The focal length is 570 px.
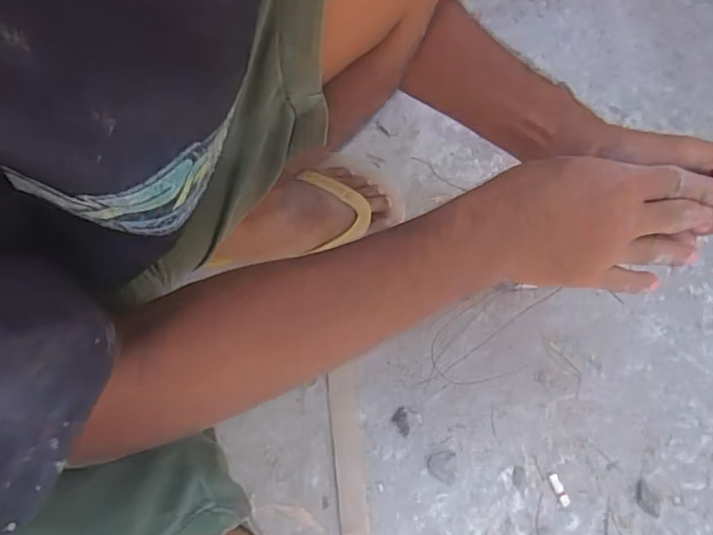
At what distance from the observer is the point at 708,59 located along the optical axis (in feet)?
2.453

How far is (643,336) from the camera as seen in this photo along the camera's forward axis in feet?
1.993

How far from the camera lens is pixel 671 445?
563 millimetres

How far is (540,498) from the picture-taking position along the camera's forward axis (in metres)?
0.560

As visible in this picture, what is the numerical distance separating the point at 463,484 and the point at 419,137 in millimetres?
421

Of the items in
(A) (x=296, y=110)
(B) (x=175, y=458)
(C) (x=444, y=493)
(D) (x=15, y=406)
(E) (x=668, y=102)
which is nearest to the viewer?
(D) (x=15, y=406)

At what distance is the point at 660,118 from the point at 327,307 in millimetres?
626

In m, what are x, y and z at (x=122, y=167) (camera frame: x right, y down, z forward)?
(-0.080, -0.035, 0.203)

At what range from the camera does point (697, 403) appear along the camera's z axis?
22.80 inches

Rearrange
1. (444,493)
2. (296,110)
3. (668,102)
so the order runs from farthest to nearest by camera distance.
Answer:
(668,102), (444,493), (296,110)

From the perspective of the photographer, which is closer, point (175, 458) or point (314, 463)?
point (175, 458)

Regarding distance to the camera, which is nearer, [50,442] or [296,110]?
[50,442]

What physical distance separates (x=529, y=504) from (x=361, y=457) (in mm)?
174

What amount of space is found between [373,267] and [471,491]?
1.172ft

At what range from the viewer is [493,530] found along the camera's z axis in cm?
55.1

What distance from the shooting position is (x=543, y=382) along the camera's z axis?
0.600 meters

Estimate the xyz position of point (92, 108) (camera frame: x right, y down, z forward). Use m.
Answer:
(-0.083, -0.051, 0.186)

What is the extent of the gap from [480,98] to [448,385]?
312 mm

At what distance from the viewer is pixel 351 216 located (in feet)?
1.890

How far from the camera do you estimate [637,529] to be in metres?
0.541

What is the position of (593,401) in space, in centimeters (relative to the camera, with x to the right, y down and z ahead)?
(25.3, 14.1, 58.7)

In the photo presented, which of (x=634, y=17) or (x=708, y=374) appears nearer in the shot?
(x=708, y=374)

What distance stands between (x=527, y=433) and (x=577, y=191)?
0.346 m
